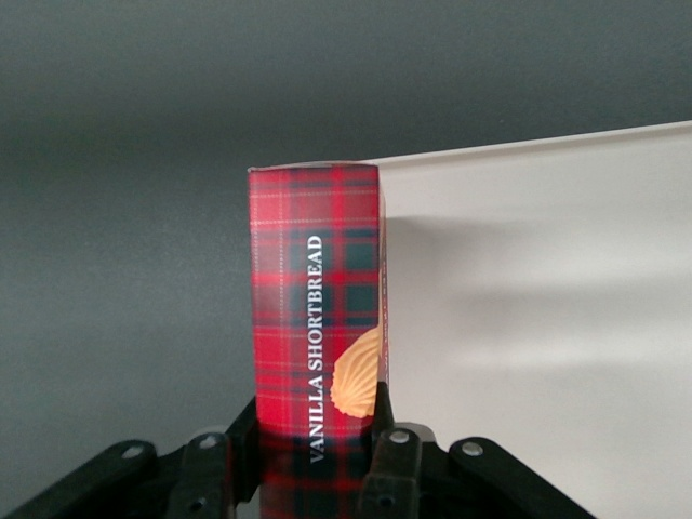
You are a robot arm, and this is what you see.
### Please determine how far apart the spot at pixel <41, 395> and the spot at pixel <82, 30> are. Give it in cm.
~26.2 cm

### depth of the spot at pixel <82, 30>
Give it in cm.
~29.5 cm

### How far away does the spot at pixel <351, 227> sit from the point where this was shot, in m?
~0.119 m

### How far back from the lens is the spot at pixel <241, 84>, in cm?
~28.4 cm

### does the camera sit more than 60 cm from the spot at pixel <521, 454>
nope

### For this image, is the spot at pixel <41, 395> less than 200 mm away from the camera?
nope

